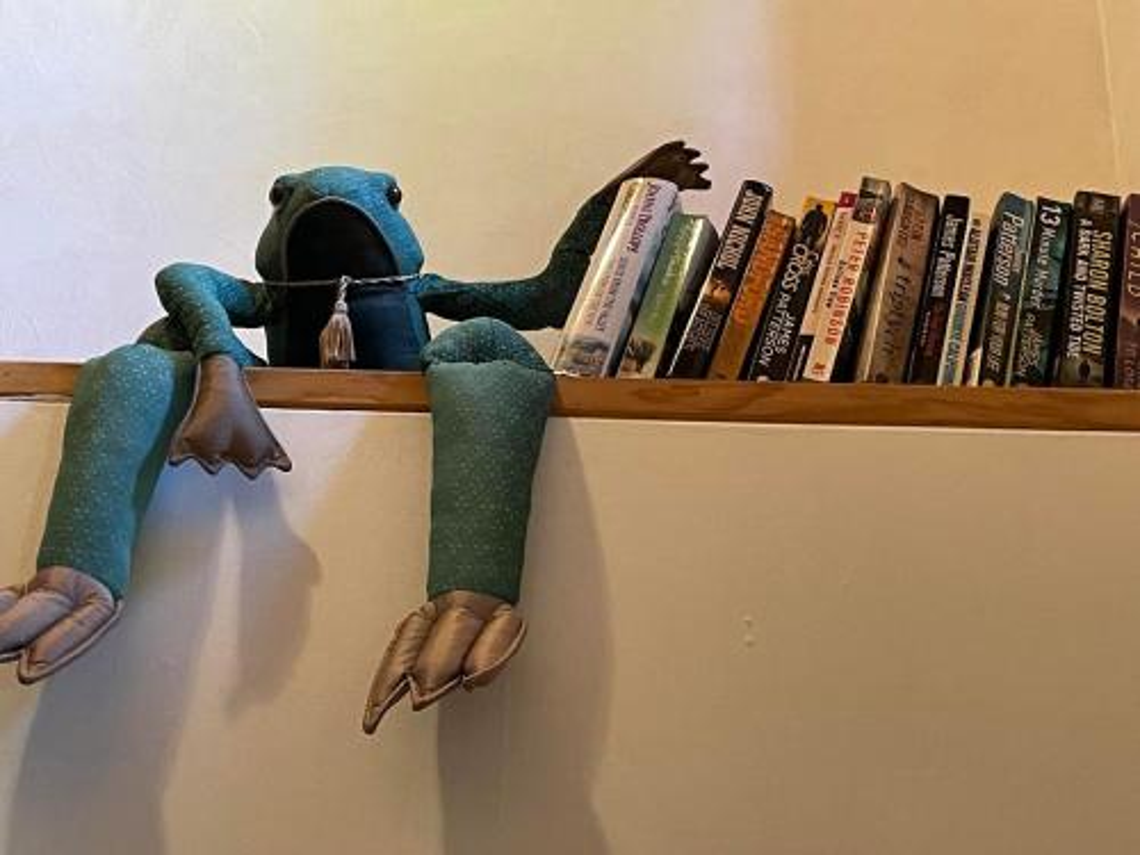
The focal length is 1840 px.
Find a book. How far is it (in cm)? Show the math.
Position in the image: (849, 286)
Edges: (821, 381), (878, 181)
Size in pixels = √((878 - 821)² + (381 - 181)²) = 208 px
Physical size ≈ 19.5 cm
Depth = focal length · physical size / size in pixels = 1840 · 19.5 / 208 = 172.5 cm
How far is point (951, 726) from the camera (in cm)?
154.9
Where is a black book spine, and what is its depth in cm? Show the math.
Position in the image: (721, 281)
Edges: (685, 377), (762, 183)
Size in pixels = √((762 - 685)² + (377 - 183)²) = 209 px
Physical size ≈ 19.7 cm
Depth = focal length · physical size / size in pixels = 1840 · 19.7 / 209 = 173.4 cm
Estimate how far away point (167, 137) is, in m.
2.292
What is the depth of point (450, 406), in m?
1.583
